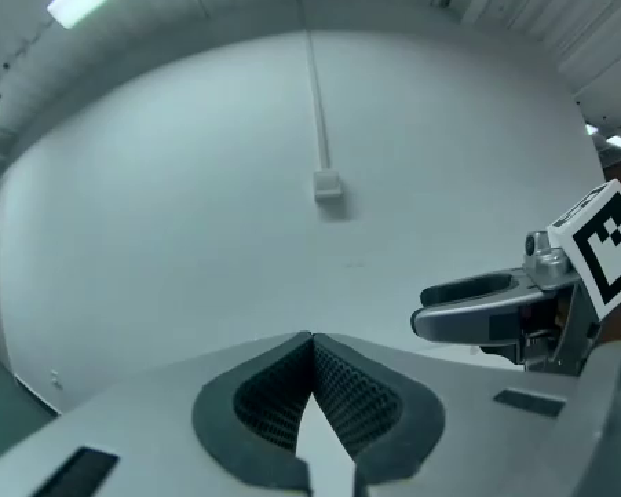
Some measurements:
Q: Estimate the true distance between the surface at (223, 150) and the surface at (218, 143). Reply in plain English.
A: 1.7 inches or so.
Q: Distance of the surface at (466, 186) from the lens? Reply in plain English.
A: About 26.1 inches from the camera.
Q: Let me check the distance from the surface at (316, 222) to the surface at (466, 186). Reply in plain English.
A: 23.2 inches
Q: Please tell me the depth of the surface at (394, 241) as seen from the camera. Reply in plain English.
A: I'd say 26.2 inches.
